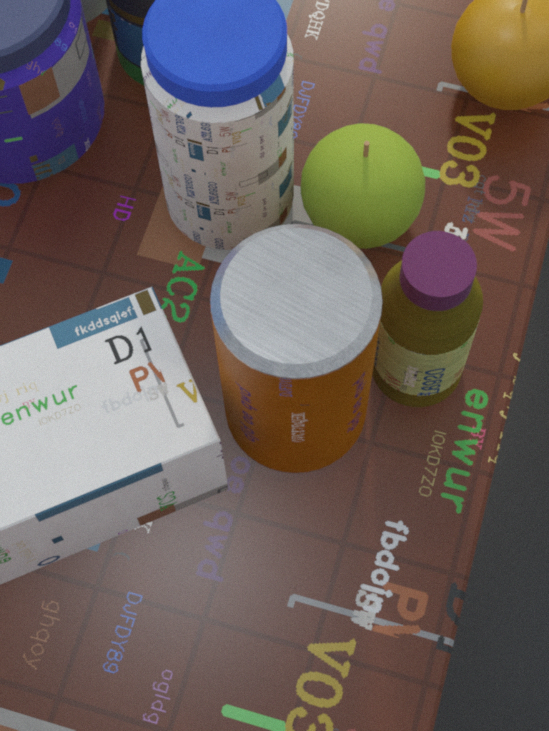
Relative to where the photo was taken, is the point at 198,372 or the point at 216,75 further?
the point at 198,372

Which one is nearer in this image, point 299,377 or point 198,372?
point 299,377

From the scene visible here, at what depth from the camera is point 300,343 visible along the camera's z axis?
0.47m

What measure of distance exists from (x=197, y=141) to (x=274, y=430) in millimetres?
127

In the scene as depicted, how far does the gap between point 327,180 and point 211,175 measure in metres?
0.06

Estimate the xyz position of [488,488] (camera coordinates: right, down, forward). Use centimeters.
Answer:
(9.8, 5.7, 57.2)

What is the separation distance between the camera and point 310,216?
23.50 inches

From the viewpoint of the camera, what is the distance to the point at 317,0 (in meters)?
0.68

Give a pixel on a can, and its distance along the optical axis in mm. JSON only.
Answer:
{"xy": [296, 345], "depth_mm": 466}

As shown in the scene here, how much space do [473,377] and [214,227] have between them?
0.14m

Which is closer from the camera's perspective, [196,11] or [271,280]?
[271,280]

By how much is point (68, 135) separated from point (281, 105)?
0.14 m

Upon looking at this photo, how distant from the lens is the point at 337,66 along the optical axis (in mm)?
664

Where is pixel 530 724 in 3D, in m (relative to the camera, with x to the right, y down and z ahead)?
(0.295, 0.414, 1.433)

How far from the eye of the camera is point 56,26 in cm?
55.8

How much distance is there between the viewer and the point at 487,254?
61.8 cm

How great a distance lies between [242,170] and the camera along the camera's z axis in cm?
55.0

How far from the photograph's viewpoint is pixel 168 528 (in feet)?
1.85

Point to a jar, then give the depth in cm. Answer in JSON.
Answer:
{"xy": [221, 115], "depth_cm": 51.2}
